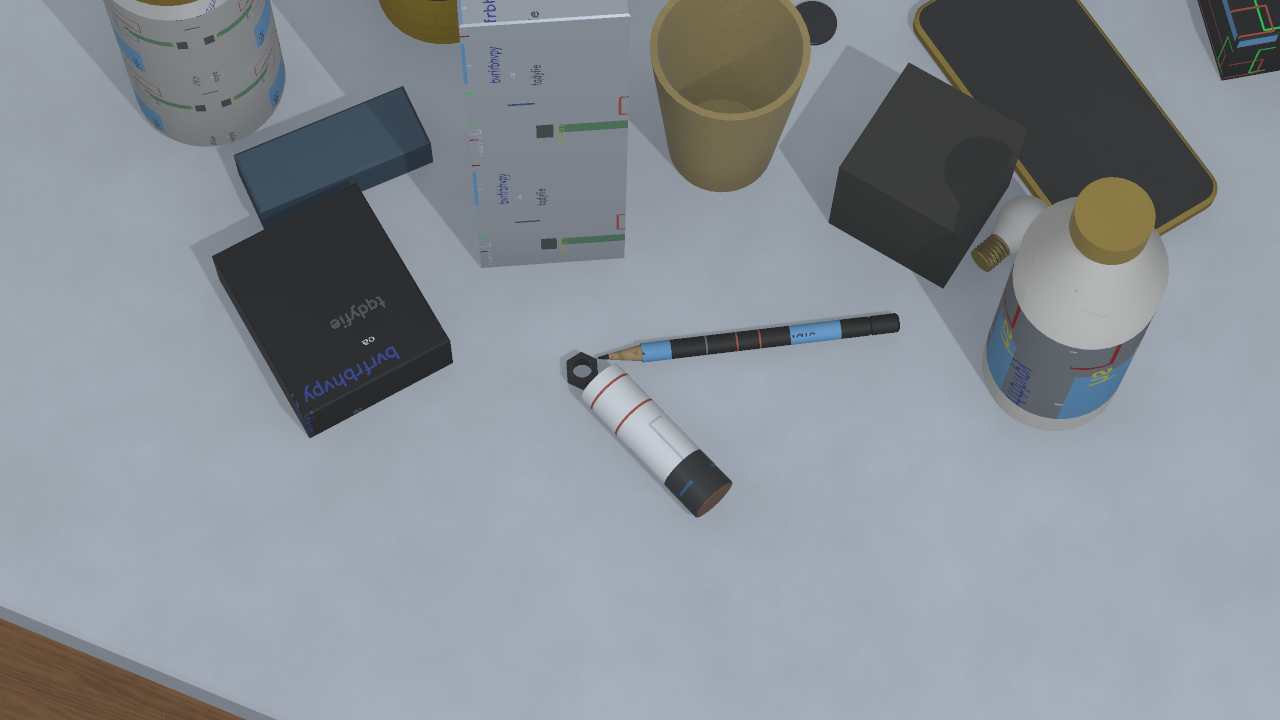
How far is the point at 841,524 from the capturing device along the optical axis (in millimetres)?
1172

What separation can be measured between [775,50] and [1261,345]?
24.1 cm

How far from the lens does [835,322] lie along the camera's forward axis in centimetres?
119.6

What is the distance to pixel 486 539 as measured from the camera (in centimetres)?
116.7

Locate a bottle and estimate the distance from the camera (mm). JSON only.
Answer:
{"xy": [1076, 306], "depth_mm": 1078}

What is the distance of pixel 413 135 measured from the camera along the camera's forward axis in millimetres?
1208

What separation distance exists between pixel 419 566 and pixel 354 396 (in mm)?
75

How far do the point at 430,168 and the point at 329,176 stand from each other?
4.9 centimetres

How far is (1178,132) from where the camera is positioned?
1230 millimetres

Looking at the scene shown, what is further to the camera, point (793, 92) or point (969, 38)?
point (969, 38)

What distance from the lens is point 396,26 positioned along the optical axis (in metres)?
1.25

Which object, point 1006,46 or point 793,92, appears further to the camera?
point 1006,46

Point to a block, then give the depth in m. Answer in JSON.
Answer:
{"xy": [334, 156], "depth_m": 1.204}

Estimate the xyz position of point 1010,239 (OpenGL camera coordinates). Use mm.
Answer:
(156, 51, -1199)

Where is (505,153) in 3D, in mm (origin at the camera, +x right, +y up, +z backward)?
(-52, 80, -1105)

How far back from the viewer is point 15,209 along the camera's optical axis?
1.22m

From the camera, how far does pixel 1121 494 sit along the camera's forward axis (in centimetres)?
117.9

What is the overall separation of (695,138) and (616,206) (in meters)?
0.04
